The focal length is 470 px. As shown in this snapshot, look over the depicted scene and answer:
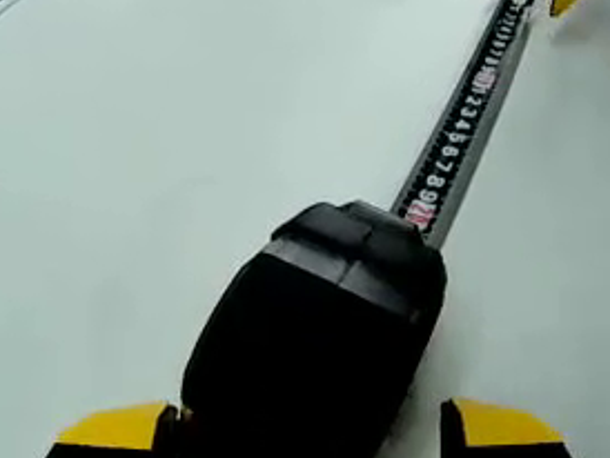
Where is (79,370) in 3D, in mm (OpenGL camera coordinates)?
(-93, -59, -173)

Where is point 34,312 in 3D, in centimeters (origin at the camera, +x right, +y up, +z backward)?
(-12.2, -4.0, -18.6)

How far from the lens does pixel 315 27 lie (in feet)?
0.95

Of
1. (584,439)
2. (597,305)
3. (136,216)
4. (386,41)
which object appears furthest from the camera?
(386,41)

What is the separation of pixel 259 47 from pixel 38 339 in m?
0.21

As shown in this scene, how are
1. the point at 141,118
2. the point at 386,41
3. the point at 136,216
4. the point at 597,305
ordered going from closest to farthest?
1. the point at 597,305
2. the point at 136,216
3. the point at 141,118
4. the point at 386,41

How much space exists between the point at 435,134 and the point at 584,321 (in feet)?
0.38

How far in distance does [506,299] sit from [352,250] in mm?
118

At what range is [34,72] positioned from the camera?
27.8cm

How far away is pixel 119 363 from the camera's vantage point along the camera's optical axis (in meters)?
0.17

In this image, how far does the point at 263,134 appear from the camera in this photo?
23.8cm

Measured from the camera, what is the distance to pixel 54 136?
0.794 feet

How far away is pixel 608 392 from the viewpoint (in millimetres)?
160

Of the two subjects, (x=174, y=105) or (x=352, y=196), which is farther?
(x=174, y=105)

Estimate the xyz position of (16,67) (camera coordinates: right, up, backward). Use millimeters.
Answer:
(-211, 112, -282)

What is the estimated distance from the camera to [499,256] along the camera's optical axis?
0.20 metres

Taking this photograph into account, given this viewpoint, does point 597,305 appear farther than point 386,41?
No

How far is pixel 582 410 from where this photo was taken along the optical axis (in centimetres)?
15.7

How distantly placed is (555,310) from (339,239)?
5.22 inches

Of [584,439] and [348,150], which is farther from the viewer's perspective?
[348,150]

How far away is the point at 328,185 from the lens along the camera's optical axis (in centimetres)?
22.0

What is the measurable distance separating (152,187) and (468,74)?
0.600ft

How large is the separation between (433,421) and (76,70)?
0.29 metres
